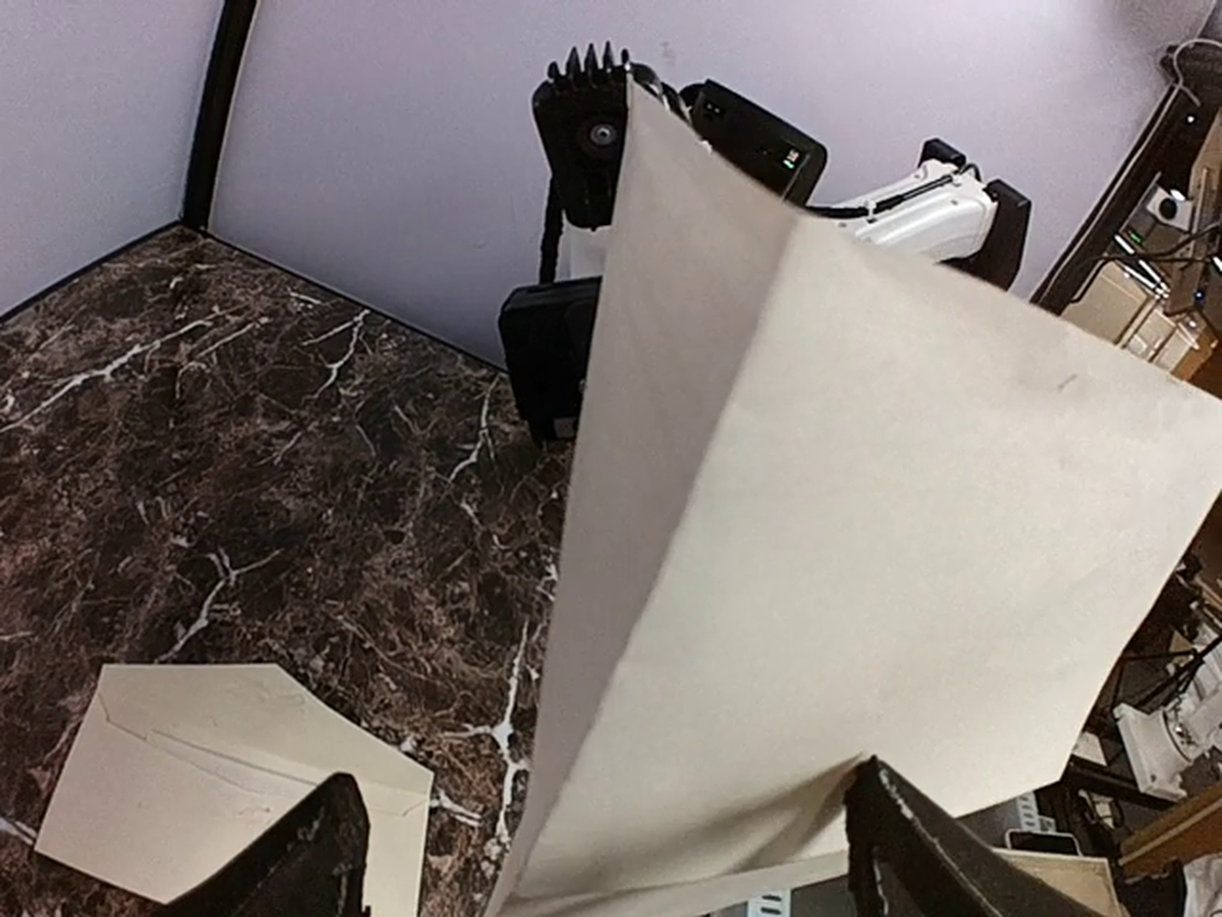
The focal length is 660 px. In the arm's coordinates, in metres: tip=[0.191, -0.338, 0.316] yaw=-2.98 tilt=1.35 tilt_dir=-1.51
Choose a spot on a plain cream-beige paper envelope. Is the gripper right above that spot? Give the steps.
Plain cream-beige paper envelope: at (930, 564)
Where the gripper would land: (610, 809)
Error right in the image ≈ 0.021 m
Error up in the image ≈ 0.013 m
Image right, in the arm's axes = (cos(yaw), sin(yaw)) = (cos(-2.98), sin(-2.98)) = (-0.987, -0.161)
Image up, in the arm's axes = (-sin(yaw), cos(yaw)) = (0.161, -0.987)
Move = error right × image right + error up × image up = 0.021 × (-0.987, -0.161) + 0.013 × (0.161, -0.987) = (-0.019, -0.016) m
Goal = tip + move = (0.191, -0.338) + (-0.019, -0.016) = (0.172, -0.354) m
Distance to move = √((-0.019)² + (-0.016)²) = 0.025 m
Lined up (within 0.02 m)? 0.025 ≥ 0.02, so no
